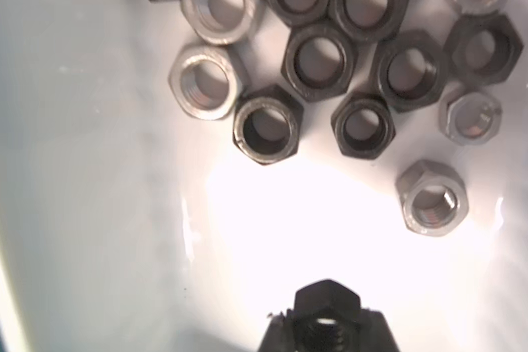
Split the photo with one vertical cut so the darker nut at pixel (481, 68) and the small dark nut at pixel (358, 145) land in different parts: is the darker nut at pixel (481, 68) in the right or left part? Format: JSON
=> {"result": "right"}
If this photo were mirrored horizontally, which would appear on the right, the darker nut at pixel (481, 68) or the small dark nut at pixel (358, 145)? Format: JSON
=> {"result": "the small dark nut"}
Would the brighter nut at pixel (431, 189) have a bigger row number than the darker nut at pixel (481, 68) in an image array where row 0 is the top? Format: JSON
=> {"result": "yes"}
